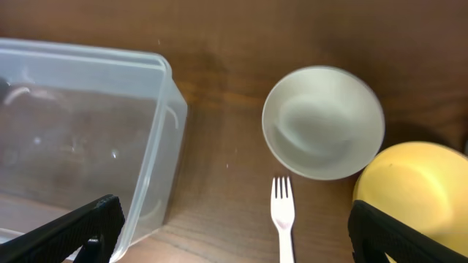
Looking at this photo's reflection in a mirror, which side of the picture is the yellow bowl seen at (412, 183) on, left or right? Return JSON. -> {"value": "left"}
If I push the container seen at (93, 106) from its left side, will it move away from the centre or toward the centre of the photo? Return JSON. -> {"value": "toward the centre"}
